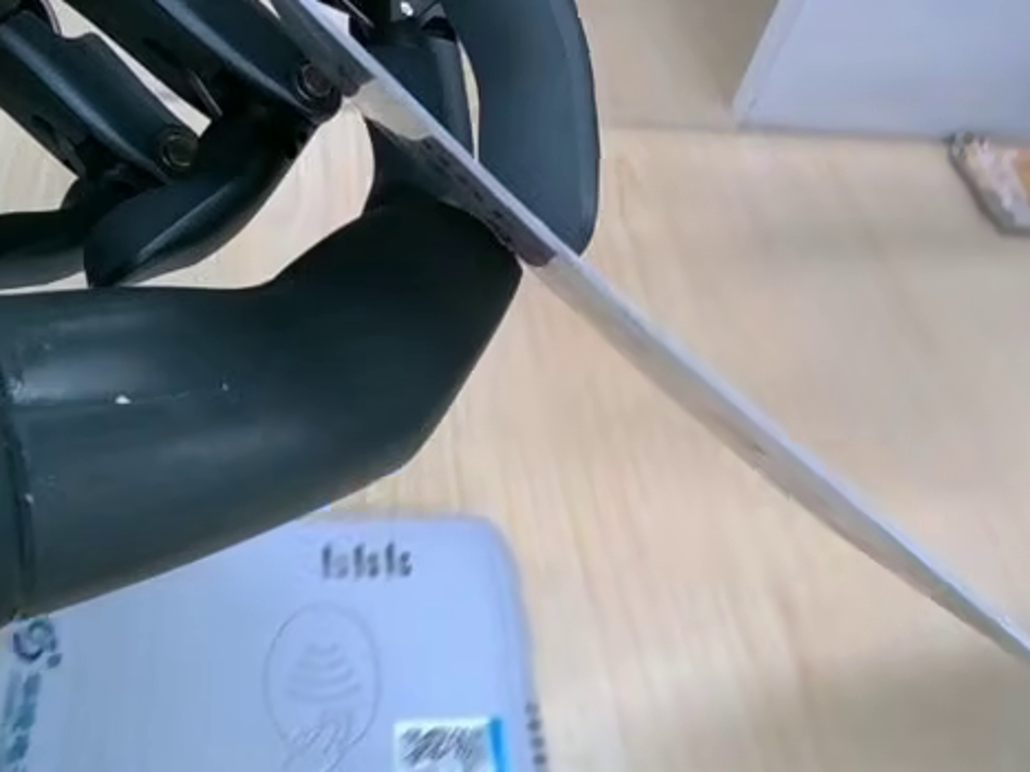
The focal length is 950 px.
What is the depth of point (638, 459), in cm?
28.8
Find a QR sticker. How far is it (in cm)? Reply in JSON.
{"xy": [451, 755], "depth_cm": 19.9}
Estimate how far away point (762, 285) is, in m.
0.35
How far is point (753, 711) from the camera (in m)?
0.24
